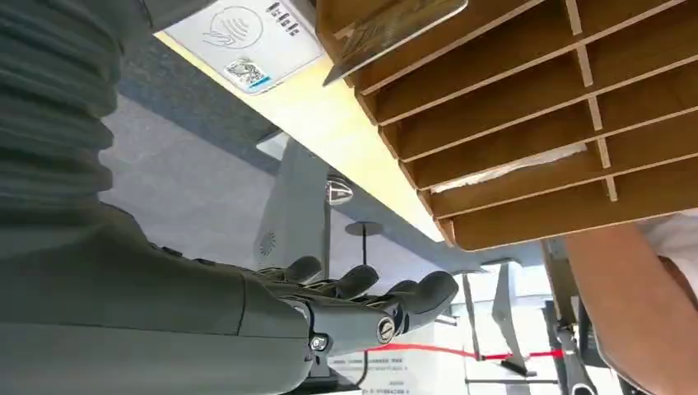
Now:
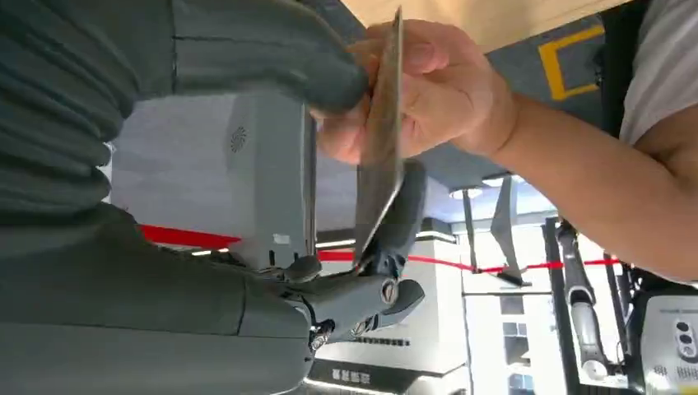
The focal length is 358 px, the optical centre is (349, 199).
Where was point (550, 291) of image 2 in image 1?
[555, 380]
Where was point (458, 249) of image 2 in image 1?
[459, 333]
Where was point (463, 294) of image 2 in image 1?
[467, 380]
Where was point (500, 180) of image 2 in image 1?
[498, 265]
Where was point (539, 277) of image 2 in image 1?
[543, 365]
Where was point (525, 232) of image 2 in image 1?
[525, 316]
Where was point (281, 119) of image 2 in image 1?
[305, 226]
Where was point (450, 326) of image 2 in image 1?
out of view
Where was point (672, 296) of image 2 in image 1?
out of view
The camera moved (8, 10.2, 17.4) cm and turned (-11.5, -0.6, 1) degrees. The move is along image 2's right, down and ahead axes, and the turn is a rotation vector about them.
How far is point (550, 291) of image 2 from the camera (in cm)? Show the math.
Same point in image 1: (555, 380)
Lens distortion: small
Corrected for the turn = (555, 380) rotated by (11.5, 0.6, -1) degrees = (547, 295)
Shift in y = 295 - 291 = 4 px, too small to triangulate
Depth ~ 481.7 cm
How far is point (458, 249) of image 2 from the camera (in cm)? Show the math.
Same point in image 1: (459, 333)
Lens distortion: small
Corrected for the turn = (459, 333) rotated by (11.5, 0.6, -1) degrees = (459, 254)
Shift in y = 254 - 249 = 5 px, too small to triangulate
Depth ~ 545.2 cm
